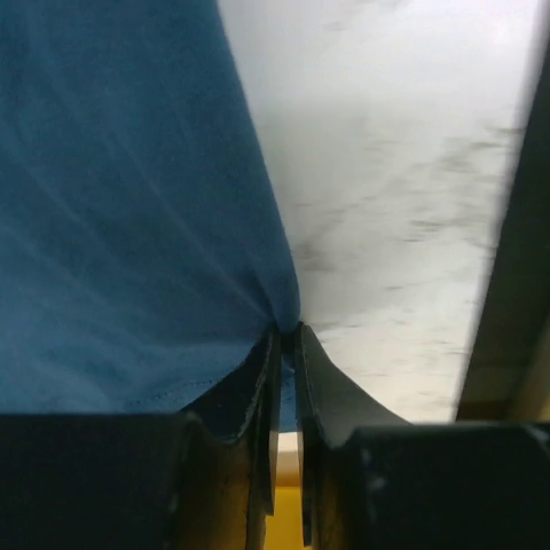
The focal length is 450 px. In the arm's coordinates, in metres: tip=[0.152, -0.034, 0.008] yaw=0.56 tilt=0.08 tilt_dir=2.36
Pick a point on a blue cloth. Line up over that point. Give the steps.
Blue cloth: at (105, 264)
Spot straight below the gripper: (286, 328)
Gap right in the image ≈ -0.050 m
Gap up in the image ≈ 0.033 m
Image right, in the arm's axes = (cos(yaw), sin(yaw)) = (cos(0.56), sin(0.56)) = (0.847, 0.531)
Image up, in the arm's axes = (-sin(yaw), cos(yaw)) = (-0.531, 0.847)
Move = gap right * image right + gap up * image up = -0.050 * (0.847, 0.531) + 0.033 * (-0.531, 0.847) = (-0.060, 0.001) m
Target = tip + move = (0.152, -0.034) + (-0.060, 0.001) = (0.092, -0.033) m
Length of the move = sqrt((-0.060)^2 + 0.001^2) = 0.060 m
Lined up to begin with (within 0.02 m)? 0.060 >= 0.02, so no
